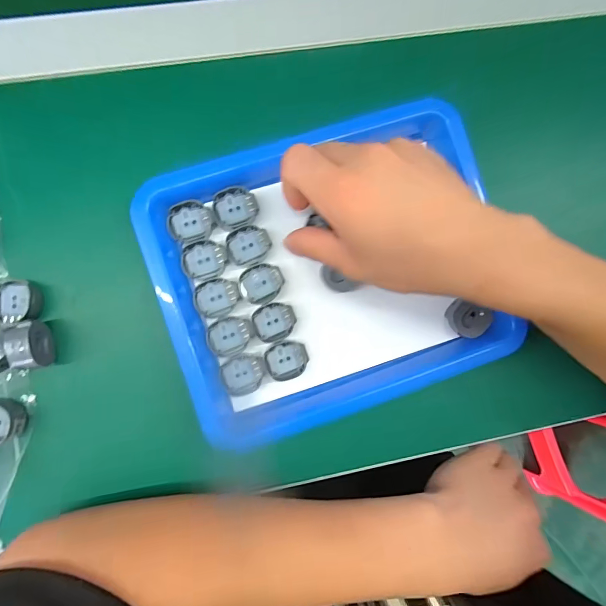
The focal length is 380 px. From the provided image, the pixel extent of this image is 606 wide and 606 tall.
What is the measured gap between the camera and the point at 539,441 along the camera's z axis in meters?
0.924

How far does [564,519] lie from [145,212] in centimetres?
134.8

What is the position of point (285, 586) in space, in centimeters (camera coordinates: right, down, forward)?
(-1.0, 15.2, 20.6)

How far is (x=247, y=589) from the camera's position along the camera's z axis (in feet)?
0.657

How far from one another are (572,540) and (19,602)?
4.418ft

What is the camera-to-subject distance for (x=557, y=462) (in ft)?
2.932

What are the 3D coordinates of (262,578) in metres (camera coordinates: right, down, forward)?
(-0.022, 0.147, 0.206)

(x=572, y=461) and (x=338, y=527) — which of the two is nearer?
(x=338, y=527)

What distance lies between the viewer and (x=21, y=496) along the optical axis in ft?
0.767

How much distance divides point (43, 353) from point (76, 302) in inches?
1.57

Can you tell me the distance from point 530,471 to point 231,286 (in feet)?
3.633

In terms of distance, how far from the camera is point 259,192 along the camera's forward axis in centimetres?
24.7

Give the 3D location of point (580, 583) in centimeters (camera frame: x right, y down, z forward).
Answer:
(74.8, 75.5, 103.9)

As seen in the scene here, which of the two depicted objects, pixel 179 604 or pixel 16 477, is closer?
pixel 179 604

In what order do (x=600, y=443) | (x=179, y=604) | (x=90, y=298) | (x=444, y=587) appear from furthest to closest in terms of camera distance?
1. (x=600, y=443)
2. (x=90, y=298)
3. (x=444, y=587)
4. (x=179, y=604)

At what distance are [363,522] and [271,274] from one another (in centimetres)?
16.3

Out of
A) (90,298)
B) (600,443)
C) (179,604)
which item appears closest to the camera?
(179,604)

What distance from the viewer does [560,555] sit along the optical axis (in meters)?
1.075

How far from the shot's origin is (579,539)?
1.045m

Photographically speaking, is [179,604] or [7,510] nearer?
[179,604]

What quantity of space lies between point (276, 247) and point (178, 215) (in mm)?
66

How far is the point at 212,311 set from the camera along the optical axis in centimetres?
24.4

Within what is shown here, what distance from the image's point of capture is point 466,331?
0.832ft
